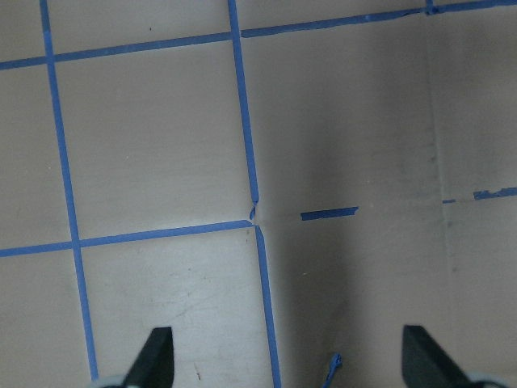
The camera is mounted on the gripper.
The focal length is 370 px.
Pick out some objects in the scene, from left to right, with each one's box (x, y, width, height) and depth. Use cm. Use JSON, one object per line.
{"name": "blue tape piece", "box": [0, 242, 73, 15], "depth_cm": 49.2}
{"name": "blue tape piece", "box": [0, 57, 46, 13], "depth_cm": 48.2}
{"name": "blue tape piece", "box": [301, 207, 58, 14], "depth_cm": 48.6}
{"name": "blue tape piece", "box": [322, 353, 21, 35], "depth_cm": 49.4}
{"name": "blue tape piece", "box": [473, 188, 44, 12], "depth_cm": 48.2}

